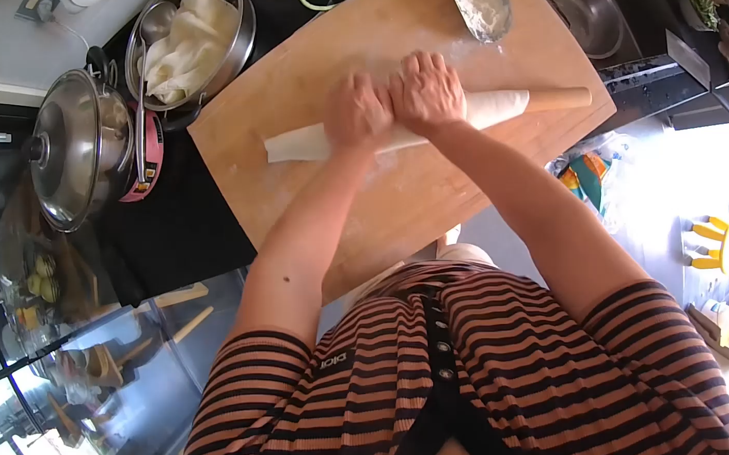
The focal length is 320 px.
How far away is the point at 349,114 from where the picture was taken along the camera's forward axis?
1.242 ft

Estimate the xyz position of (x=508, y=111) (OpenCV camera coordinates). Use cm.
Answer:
(19.9, -15.8, 38.8)

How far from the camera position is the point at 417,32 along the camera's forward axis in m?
0.417

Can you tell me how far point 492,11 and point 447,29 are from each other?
79 millimetres

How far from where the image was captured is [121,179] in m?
0.413

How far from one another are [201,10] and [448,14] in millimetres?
414

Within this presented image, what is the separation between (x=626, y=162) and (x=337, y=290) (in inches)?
52.16

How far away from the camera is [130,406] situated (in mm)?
1150

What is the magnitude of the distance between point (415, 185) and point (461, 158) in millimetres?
123

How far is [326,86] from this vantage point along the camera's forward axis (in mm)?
440

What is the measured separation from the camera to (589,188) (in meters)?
0.466

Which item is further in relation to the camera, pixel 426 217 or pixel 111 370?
pixel 111 370

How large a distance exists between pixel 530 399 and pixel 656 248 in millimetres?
1603

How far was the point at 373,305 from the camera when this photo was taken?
11.63 inches

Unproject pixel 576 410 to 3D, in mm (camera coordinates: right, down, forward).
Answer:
(116, 106, 127)

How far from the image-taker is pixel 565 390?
14.1cm

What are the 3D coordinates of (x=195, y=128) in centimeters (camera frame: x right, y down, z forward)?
(-29.8, -16.9, 48.5)

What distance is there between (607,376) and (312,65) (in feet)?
1.671

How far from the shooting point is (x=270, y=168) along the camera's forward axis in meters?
0.479
